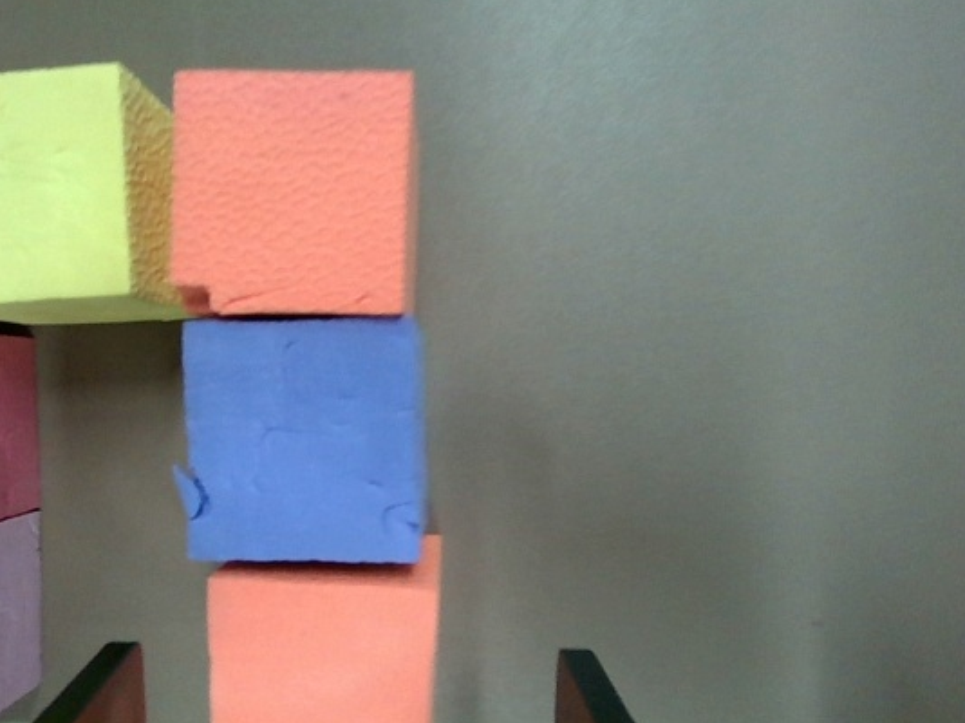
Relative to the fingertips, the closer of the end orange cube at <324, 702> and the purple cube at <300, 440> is the end orange cube.
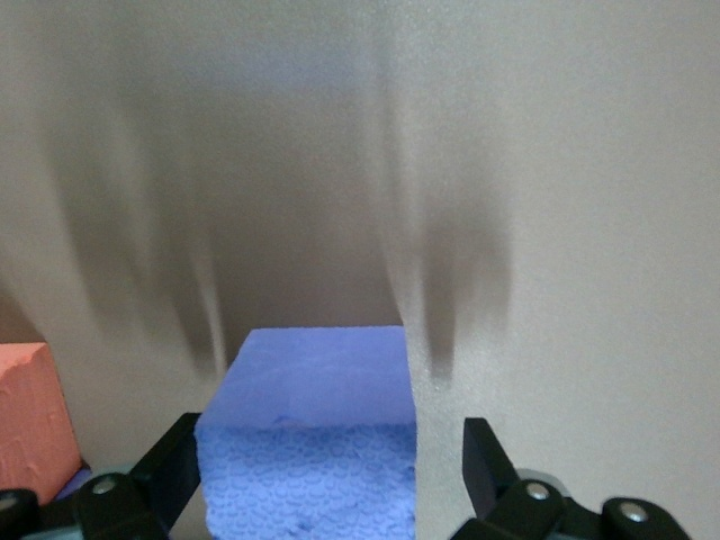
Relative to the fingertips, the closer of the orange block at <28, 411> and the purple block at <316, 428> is the purple block.
